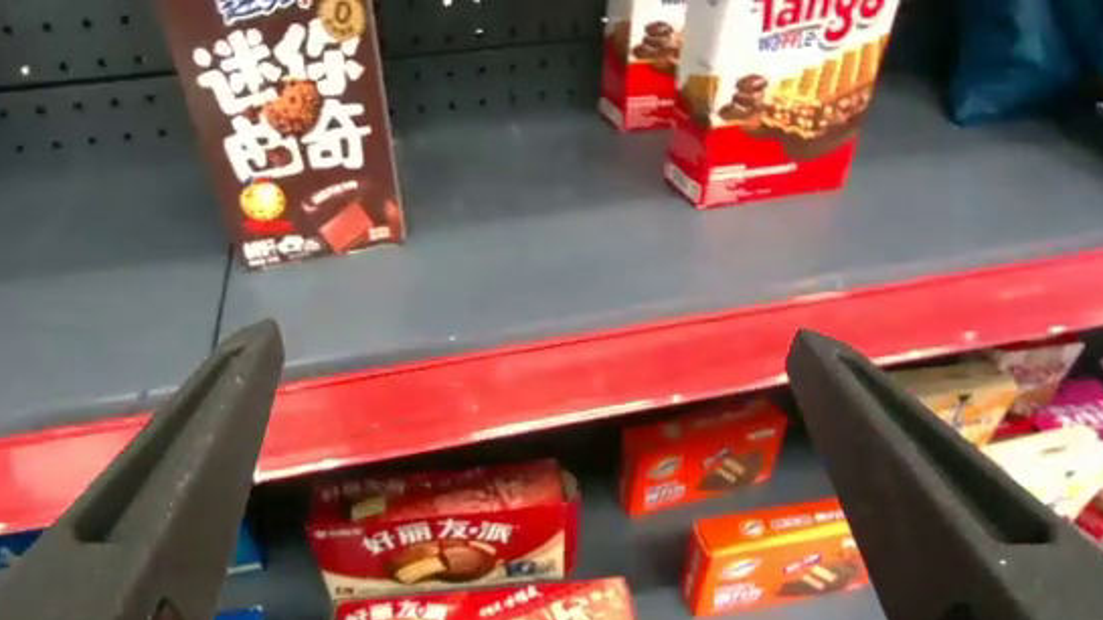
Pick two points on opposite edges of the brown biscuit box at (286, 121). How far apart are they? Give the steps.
True size ≈ 8.4 cm
Opposite edges: (199, 136), (384, 105)
Size in the image = √((384 - 199)² + (136 - 105)²) = 188 px
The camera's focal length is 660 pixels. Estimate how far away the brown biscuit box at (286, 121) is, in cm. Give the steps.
Distance = focal length × true size / size in the image = 660 × 8.4 / 188 = 29.5 cm
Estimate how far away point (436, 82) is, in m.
0.479
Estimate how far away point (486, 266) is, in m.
0.331
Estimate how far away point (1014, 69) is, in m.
0.440
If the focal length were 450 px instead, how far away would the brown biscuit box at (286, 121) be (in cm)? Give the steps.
Distance = focal length × true size / size in the image = 450 × 8.4 / 188 = 20.1 cm
